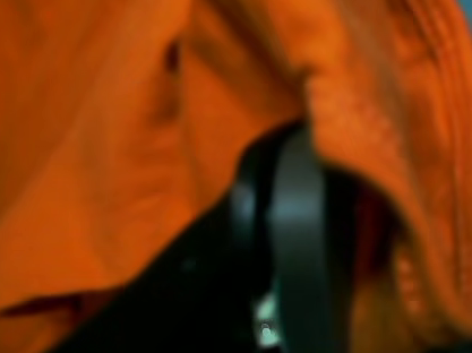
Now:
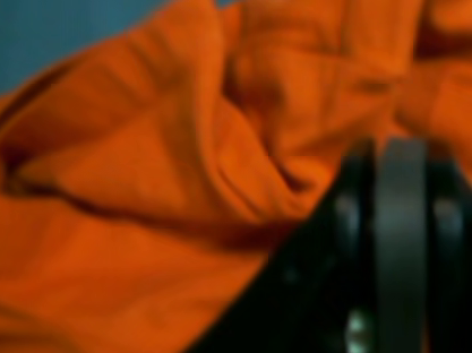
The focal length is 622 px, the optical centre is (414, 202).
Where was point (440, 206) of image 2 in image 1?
on the gripper
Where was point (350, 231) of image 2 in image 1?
on the gripper
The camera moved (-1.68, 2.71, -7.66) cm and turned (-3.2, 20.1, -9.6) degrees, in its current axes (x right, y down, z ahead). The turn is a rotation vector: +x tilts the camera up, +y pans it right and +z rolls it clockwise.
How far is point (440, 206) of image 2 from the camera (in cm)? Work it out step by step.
Match in image 1: it moves with the camera, so can't triangulate
Depth ≈ 9.1 cm
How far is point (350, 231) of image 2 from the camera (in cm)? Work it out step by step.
Match in image 1: it moves with the camera, so can't triangulate
Depth ≈ 8.9 cm
